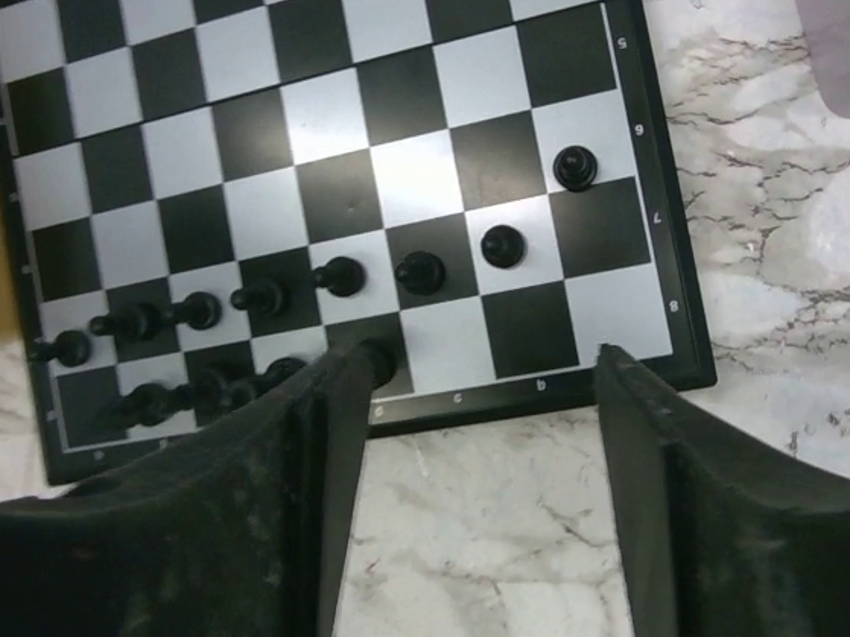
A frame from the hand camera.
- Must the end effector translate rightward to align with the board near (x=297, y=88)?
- No.
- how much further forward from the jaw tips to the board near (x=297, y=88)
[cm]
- Still 13.9 centimetres.
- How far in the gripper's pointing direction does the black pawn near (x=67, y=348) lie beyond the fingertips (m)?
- Roughly 0.070 metres ahead of the tips.
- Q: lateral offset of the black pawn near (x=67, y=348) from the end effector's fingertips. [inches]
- 6.9 inches left.
